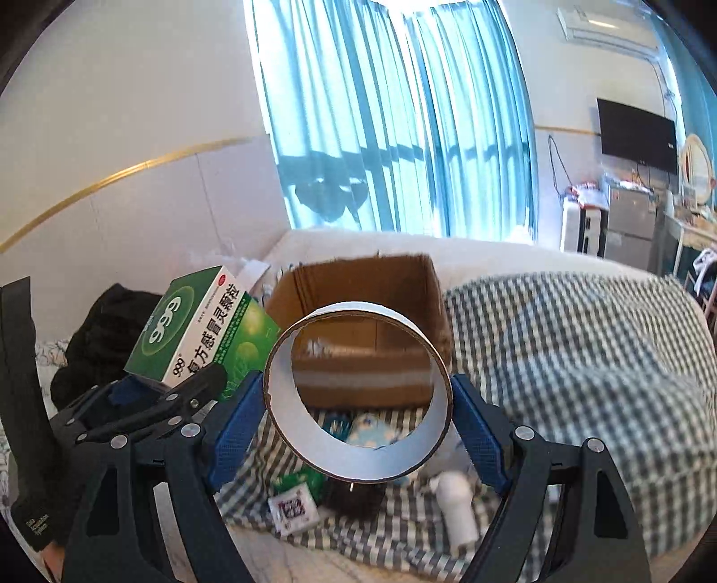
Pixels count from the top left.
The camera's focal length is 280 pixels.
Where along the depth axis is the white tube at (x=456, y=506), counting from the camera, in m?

0.235 m.

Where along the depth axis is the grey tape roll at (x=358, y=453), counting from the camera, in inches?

5.1 in.

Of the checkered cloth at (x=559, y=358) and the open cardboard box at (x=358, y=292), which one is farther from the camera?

The open cardboard box.

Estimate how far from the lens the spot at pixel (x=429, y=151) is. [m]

2.053 m.

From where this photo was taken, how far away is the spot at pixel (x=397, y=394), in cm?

36.4 cm.

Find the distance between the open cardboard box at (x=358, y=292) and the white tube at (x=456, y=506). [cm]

40.8 cm.

